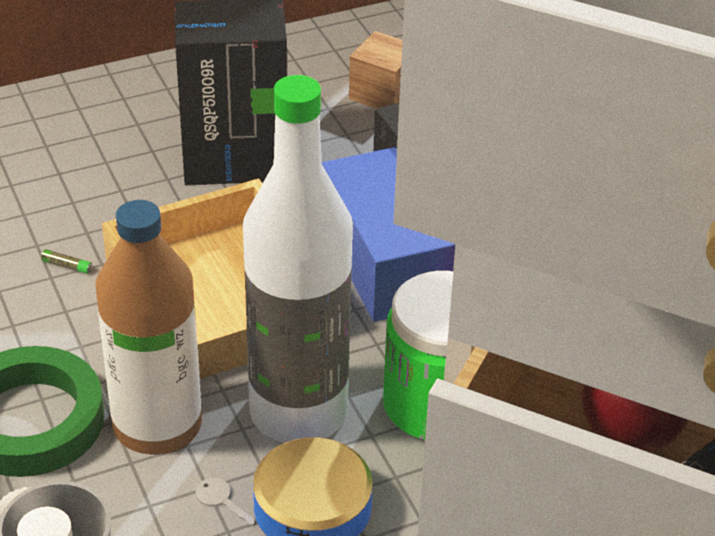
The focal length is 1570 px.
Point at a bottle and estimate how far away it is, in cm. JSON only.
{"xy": [298, 280], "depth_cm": 107.1}
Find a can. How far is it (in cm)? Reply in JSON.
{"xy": [312, 489], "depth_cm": 110.7}
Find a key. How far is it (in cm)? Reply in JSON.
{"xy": [219, 497], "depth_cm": 114.1}
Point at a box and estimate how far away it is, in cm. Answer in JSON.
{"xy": [229, 87], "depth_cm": 134.1}
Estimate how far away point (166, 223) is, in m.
1.331
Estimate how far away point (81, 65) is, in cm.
153.7
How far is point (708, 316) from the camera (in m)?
0.636
